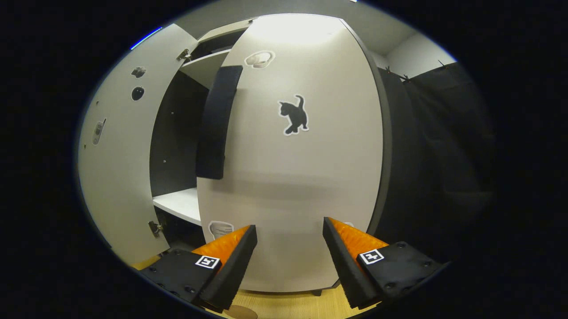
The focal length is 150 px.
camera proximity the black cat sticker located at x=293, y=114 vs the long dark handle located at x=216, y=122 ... the long dark handle
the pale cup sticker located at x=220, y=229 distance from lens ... 159 millimetres
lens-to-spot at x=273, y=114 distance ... 154 millimetres
